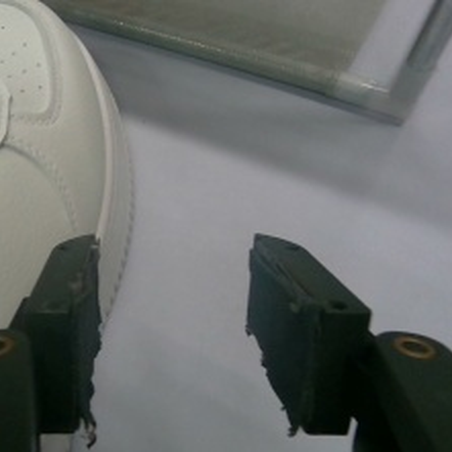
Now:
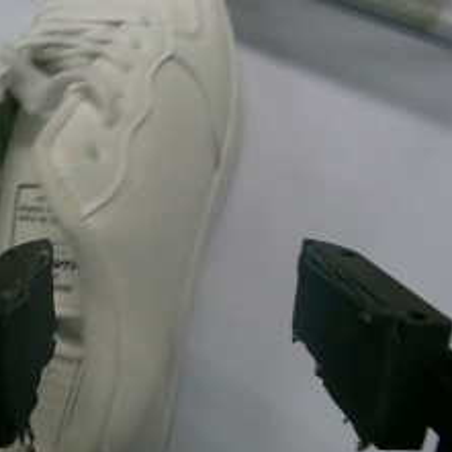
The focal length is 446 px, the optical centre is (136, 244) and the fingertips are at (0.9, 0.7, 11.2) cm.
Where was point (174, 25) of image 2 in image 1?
[15, 107]
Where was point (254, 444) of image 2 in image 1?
out of view
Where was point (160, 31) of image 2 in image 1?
out of view
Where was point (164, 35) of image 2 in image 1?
out of view
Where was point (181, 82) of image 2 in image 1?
[18, 174]
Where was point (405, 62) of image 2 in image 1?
[309, 128]
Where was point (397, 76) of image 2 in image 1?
[301, 144]
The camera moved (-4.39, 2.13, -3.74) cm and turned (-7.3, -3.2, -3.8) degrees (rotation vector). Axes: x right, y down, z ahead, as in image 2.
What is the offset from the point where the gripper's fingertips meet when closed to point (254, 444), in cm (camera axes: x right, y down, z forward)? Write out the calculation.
Match in image 1: out of view, so can't triangulate
Depth ≈ 17.6 cm
Right of the camera = (x - centre x) · depth / focal length = (254 - 136) · 17.6 / 446 = 4.7 cm
Down from the camera = (y - centre y) · depth / focal length = (444 - 244) · 17.6 / 446 = 7.9 cm
From the fingertips = (right, down, depth) - fingertips = (4.7, 7.9, 17.6) - (0.9, 0.7, 11.2) = (3.8, 7.2, 6.4) cm
Would closing now pinch that exact spot? no
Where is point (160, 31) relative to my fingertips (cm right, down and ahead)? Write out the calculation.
Match in image 1: out of view, so can't triangulate
Depth ≈ 16.2 cm
Right of the camera = (x - centre x) · depth / focal length = (160 - 136) · 16.2 / 446 = 0.9 cm
Down from the camera = (y - centre y) · depth / focal length = (31 - 244) · 16.2 / 446 = -7.7 cm
From the fingertips = (right, down, depth) - fingertips = (0.9, -7.7, 16.2) - (0.9, 0.7, 11.2) = (0.0, -8.4, 5.0) cm
Would closing now pinch that exact spot? no
